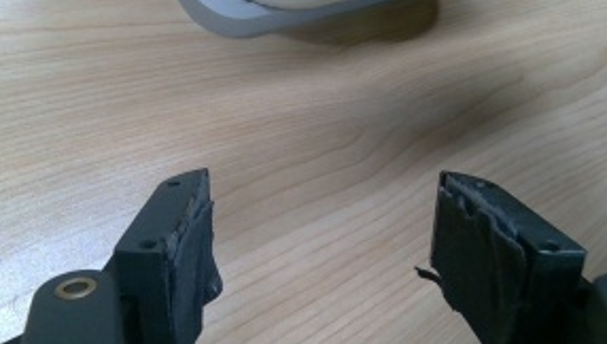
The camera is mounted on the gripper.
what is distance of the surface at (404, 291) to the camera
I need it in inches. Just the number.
7.8
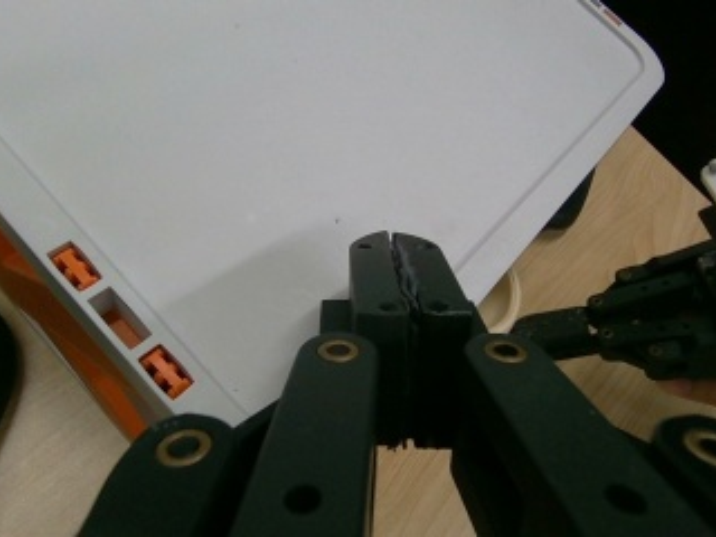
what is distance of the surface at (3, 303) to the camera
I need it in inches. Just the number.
9.3
